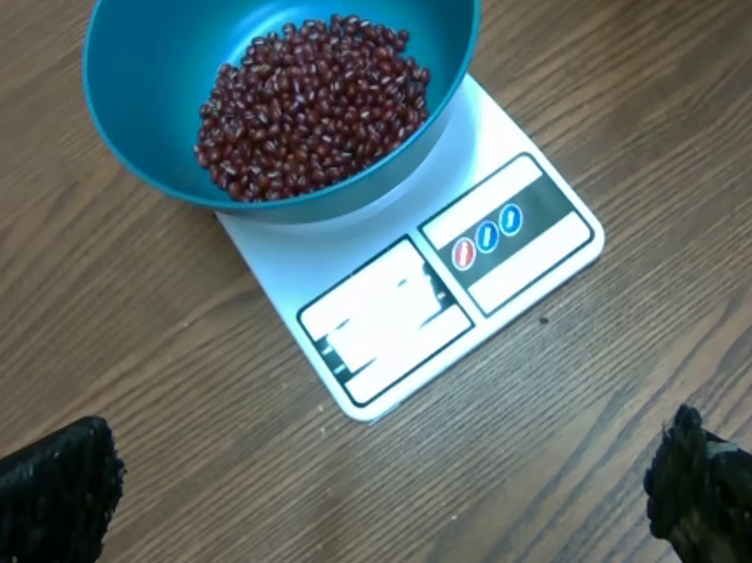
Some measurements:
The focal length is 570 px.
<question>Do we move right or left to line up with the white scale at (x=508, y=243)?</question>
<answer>Right.</answer>
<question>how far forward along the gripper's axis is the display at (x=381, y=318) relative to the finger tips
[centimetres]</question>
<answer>15.8 cm.</answer>
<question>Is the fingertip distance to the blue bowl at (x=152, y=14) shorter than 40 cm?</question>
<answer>Yes.</answer>
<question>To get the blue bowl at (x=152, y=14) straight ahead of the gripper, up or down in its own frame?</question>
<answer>Up.</answer>
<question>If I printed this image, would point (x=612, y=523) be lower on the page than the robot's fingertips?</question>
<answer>Yes.</answer>
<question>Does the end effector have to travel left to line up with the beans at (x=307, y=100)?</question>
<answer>Yes.</answer>
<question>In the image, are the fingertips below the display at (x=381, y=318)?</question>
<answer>Yes.</answer>
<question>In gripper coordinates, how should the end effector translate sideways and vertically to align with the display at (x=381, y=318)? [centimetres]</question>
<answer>Left 0.7 cm; down 7.5 cm.</answer>
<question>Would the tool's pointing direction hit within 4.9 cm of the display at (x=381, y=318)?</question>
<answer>No.</answer>
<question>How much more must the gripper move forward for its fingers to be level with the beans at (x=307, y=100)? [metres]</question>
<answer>0.204 m.</answer>
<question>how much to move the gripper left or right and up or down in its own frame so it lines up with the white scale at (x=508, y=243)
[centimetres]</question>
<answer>Right 5.5 cm; down 4.5 cm.</answer>
